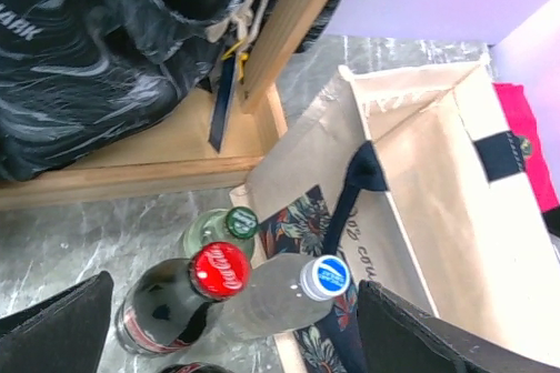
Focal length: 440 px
Q1. Along the approach vector, what's the offset from the TCP to the wooden stand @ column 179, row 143? A rough figure will do.
A1. ~336 millimetres

Q2. From the wrist camera, does the wooden stand show up left or right of the gripper?
A2. Left

Q3. How far sideways must you move the gripper to be aligned with the blue-capped bottle? A rough figure will do.
A3. Right: 34 millimetres

Q4. How far is the fingertip position from the green cap? A rough figure will do.
A4. ~195 millimetres

